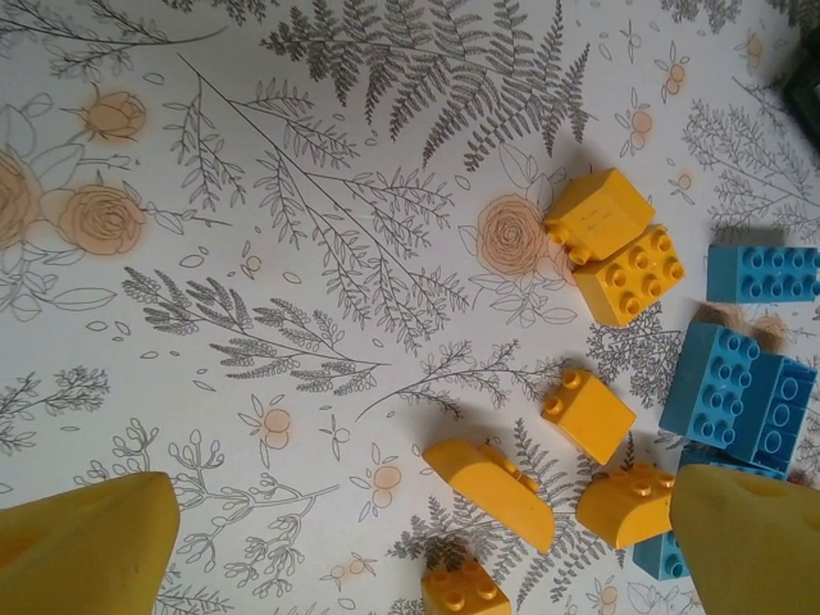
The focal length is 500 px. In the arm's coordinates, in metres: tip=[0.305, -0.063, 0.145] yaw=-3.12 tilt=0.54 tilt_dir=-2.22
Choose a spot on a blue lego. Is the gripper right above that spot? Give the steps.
Blue lego: at (745, 274)
Where the gripper would land: (316, 377)
Gap right in the picture ≈ 0.231 m
Gap up in the picture ≈ 0.043 m
Picture right, in the arm's axes = (cos(yaw), sin(yaw)) = (cos(-3.12), sin(-3.12)) = (-1.000, -0.022)
Picture up, in the arm's axes = (-sin(yaw), cos(yaw)) = (0.022, -1.000)
Move = gap right × picture right + gap up × picture up = 0.231 × (-1.000, -0.022) + 0.043 × (0.022, -1.000) = (-0.230, -0.048) m
Target = tip + move = (0.305, -0.063) + (-0.230, -0.048) = (0.075, -0.111) m
Distance to move = √((-0.230)² + (-0.048)²) = 0.235 m
Lined up (within 0.02 m)? 0.235 ≥ 0.02, so no
